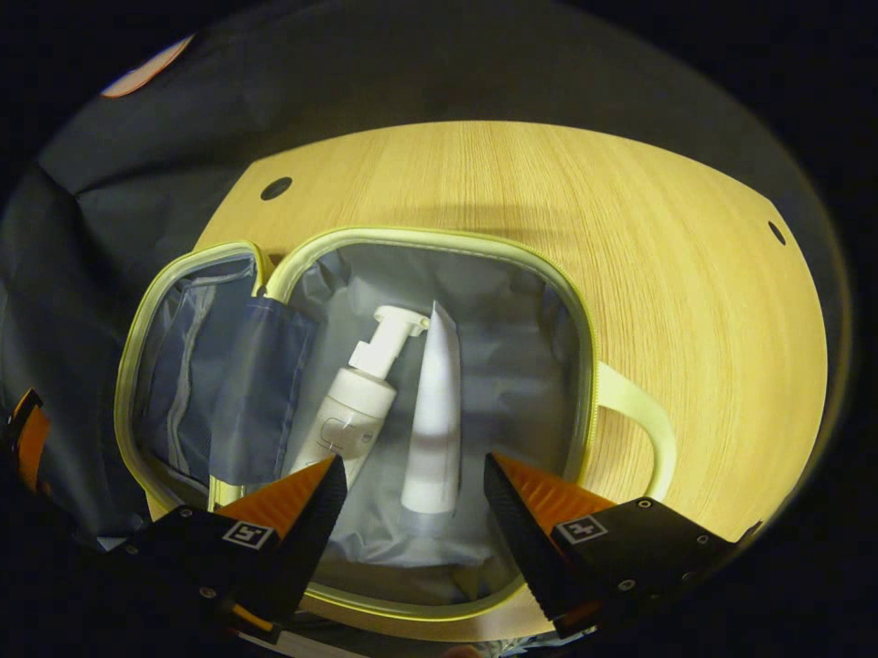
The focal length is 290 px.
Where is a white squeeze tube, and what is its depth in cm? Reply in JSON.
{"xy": [433, 411], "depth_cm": 16.5}
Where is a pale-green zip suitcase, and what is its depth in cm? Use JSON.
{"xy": [527, 329], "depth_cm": 19.3}
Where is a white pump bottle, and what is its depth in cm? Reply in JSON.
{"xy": [354, 416], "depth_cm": 17.2}
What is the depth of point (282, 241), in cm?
31.7
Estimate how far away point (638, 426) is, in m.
0.171
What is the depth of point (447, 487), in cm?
15.5
